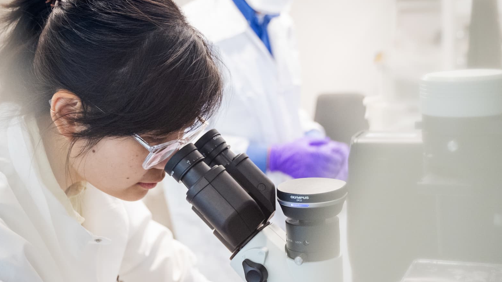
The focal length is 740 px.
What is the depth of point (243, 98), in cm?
153.3
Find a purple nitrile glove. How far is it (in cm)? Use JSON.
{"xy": [309, 157], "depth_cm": 146.3}
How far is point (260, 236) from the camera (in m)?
0.793
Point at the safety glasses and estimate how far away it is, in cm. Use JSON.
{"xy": [169, 146], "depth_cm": 85.9}
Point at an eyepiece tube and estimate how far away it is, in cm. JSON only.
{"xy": [216, 197], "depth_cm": 77.4}
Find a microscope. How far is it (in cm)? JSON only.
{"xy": [278, 252], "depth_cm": 78.8}
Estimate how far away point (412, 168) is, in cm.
93.0
